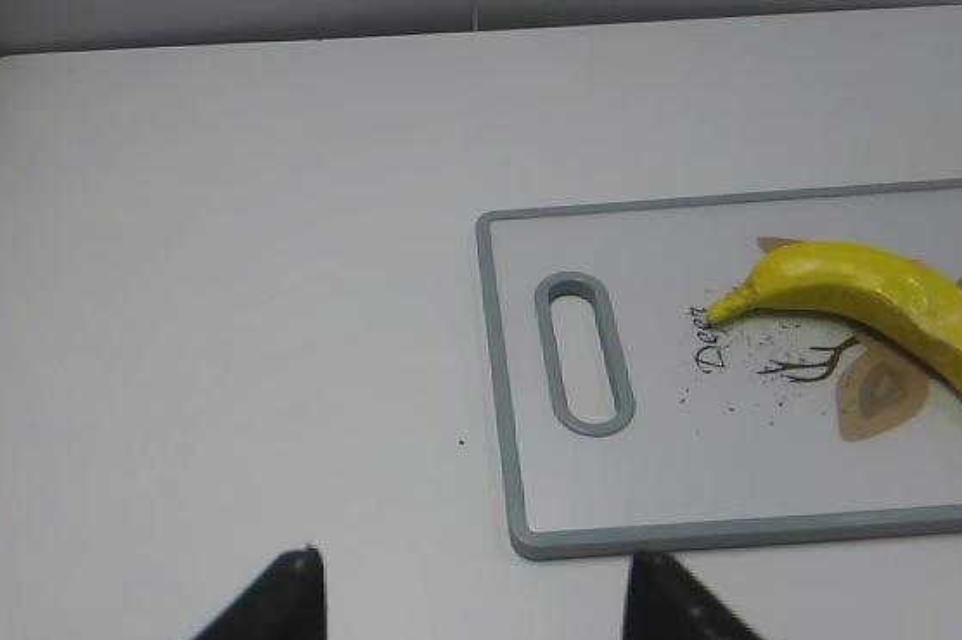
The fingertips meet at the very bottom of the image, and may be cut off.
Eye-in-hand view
Input: How far am I from the board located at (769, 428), measured at the fingertips?
Output: about 319 mm
